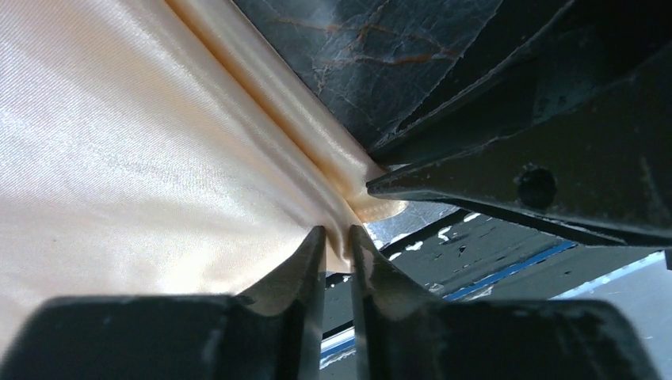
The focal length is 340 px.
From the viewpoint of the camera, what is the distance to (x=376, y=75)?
12.1cm

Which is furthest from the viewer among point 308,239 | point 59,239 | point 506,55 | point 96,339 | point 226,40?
point 59,239

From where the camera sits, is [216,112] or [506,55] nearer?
[506,55]

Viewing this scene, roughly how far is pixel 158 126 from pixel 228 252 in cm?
6.8

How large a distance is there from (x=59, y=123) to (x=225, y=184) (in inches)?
2.27

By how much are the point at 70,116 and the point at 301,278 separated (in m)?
0.097

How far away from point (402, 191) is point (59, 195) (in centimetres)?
13.1

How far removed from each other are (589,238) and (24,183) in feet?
0.643

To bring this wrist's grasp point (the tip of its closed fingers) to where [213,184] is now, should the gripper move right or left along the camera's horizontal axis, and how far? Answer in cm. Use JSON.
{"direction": "left", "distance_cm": 4.8}

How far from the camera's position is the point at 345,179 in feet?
0.433

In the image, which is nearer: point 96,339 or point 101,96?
point 96,339

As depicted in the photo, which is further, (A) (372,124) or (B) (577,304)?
(A) (372,124)

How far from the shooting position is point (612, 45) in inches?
2.34

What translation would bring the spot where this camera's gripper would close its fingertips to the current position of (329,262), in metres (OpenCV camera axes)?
(-0.004, 0.015, 0.012)

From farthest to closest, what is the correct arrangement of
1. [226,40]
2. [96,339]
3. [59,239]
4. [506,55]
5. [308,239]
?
[59,239] > [308,239] > [226,40] > [506,55] > [96,339]

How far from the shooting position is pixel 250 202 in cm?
14.1

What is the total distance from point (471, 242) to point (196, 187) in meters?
0.142

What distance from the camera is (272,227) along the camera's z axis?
15.1 cm

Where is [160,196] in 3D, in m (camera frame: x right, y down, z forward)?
(-0.072, 0.002, 0.136)

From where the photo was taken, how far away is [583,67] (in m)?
0.066

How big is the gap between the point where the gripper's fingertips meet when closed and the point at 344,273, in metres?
0.047

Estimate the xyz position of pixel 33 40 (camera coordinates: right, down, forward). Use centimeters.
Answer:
(-8.9, -4.4, 9.8)

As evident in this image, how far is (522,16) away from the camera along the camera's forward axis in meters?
0.066

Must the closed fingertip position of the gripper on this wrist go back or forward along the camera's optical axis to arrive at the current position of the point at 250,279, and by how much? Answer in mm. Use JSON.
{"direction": "forward", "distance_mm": 27}

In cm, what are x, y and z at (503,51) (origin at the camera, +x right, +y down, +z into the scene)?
(3.4, -2.9, 7.1)

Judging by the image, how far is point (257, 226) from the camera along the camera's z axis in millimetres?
151

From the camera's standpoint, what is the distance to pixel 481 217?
0.575 feet
